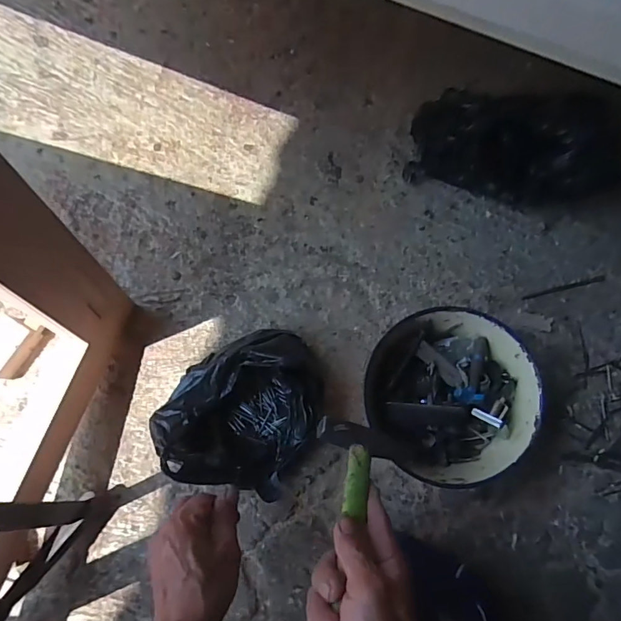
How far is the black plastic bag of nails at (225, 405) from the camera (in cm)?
50.9
